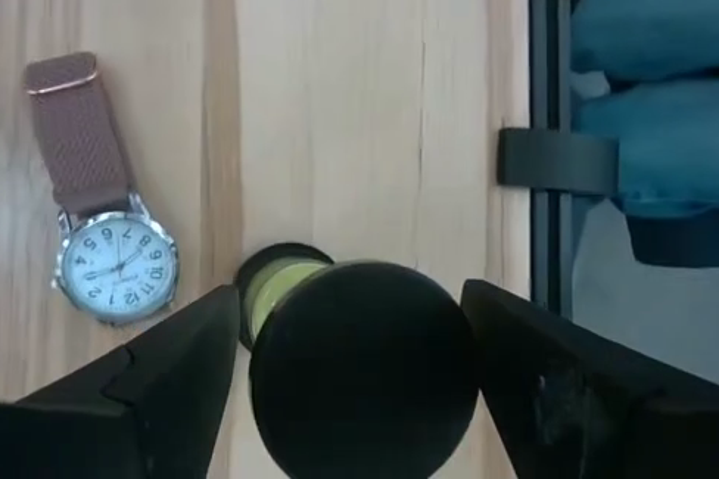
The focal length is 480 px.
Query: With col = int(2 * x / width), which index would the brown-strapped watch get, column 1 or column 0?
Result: Column 0.
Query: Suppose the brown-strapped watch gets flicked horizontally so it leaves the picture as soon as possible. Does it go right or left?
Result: Left.
